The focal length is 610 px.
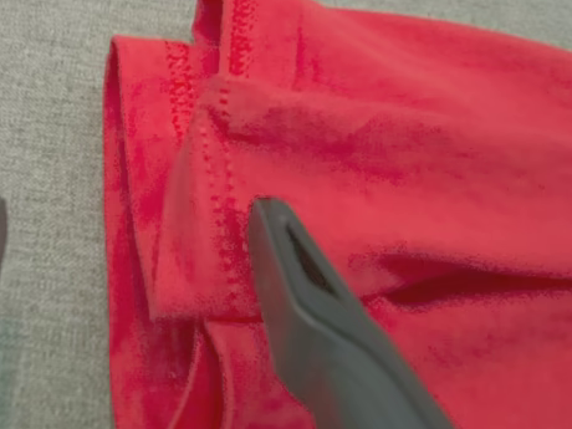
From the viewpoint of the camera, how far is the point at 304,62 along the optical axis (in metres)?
0.150

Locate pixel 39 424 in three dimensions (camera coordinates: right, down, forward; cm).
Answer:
(-4.5, 4.0, 10.8)

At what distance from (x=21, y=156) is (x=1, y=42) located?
42 mm

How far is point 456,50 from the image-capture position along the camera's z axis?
189mm

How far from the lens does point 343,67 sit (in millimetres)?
154

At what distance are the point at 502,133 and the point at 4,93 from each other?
0.117 metres

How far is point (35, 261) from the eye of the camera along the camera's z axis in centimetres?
12.3

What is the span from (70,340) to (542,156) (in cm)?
10.7

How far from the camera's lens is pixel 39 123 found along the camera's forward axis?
0.143 metres

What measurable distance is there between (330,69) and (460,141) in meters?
0.035

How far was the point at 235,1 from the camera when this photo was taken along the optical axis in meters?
0.145

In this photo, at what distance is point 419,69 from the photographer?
0.172m

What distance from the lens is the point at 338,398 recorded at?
7.8 cm

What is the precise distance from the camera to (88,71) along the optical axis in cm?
15.8

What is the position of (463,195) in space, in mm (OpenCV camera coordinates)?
(35, -4, 138)

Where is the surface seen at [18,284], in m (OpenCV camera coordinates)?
(-0.055, 0.015, 0.119)

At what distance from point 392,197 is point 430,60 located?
0.223 ft
